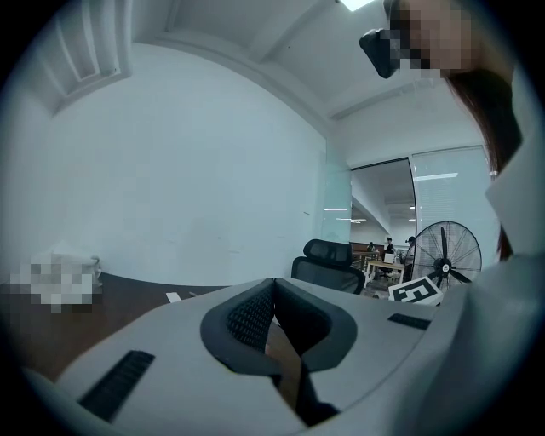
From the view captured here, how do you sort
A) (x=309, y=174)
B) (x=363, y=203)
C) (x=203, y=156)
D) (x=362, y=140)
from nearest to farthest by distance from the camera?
1. (x=203, y=156)
2. (x=309, y=174)
3. (x=362, y=140)
4. (x=363, y=203)

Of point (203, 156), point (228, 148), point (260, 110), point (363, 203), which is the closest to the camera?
point (203, 156)

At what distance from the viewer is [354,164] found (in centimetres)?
208.0

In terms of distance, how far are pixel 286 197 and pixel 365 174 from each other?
350.2 cm

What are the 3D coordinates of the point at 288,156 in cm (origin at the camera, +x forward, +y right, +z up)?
(124.3, 14.7, 62.7)

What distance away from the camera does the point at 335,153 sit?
167.1 cm

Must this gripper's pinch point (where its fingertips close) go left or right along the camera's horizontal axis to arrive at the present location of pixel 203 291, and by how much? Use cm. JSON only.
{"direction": "left", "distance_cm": 43.4}

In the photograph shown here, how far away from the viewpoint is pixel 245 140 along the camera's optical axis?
959 mm

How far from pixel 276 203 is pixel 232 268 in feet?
2.104

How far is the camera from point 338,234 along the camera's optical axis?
171.6cm

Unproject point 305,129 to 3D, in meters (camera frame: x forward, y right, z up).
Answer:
(1.470, 0.409, 1.144)

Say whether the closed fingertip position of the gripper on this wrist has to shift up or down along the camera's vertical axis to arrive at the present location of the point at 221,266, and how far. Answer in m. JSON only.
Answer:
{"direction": "down", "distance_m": 0.286}

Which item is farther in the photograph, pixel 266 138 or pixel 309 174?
pixel 309 174

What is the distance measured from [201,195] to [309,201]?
1.089 metres

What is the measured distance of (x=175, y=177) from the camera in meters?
0.665

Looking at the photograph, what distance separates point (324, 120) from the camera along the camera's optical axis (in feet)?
7.128

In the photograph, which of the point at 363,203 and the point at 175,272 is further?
the point at 363,203

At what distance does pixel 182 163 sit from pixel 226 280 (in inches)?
33.03

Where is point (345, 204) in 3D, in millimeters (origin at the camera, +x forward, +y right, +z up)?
(1846, 1108, 193)

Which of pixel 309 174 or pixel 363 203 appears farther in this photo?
pixel 363 203

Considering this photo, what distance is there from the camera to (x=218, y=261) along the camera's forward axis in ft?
2.624

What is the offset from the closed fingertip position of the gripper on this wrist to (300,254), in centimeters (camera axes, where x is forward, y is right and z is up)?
(118.5, 26.5, -33.3)

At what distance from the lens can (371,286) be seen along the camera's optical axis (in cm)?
337.3

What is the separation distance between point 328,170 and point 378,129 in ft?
5.602

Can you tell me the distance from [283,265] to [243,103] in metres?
1.572

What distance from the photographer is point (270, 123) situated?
1.125 m

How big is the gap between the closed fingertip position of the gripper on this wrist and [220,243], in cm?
80.6
